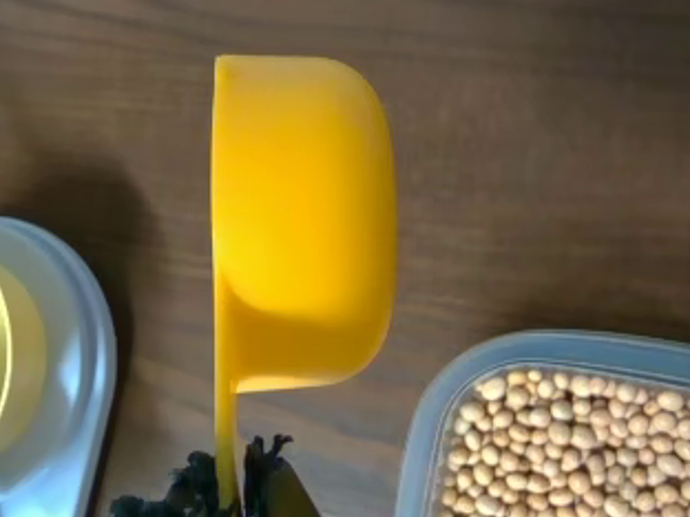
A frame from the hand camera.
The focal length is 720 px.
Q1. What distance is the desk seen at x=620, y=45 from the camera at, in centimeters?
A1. Around 33.1 cm.

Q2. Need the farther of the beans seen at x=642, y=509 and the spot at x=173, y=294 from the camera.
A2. The farther one is the spot at x=173, y=294.

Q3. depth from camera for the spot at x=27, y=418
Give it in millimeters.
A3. Its depth is about 294 mm.

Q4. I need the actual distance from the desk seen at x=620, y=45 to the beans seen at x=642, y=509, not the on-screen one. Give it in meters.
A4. I'd say 0.191 m.

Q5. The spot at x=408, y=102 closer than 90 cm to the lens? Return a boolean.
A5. True

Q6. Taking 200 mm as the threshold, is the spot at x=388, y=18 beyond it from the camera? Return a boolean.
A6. True

